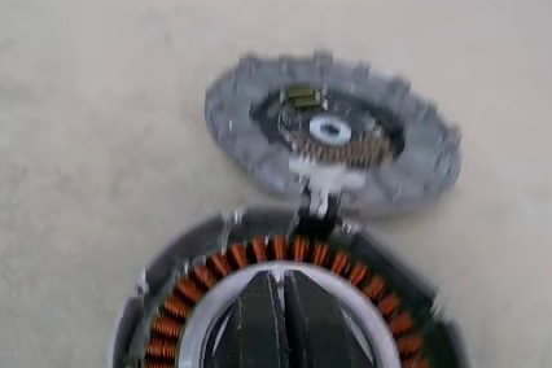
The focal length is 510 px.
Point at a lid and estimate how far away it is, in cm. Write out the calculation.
Location: (332, 136)
Edge pixels: (206, 103), (459, 160)
Size in the image = sqrt((459 - 206)^2 + (160 - 103)^2) = 259 px
Actual size: about 8.5 cm
Distance = focal length * actual size / size in the image = 510 * 8.5 / 259 = 16.7 cm
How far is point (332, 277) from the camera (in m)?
0.108
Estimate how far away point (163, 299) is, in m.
0.107
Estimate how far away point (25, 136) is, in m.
0.166
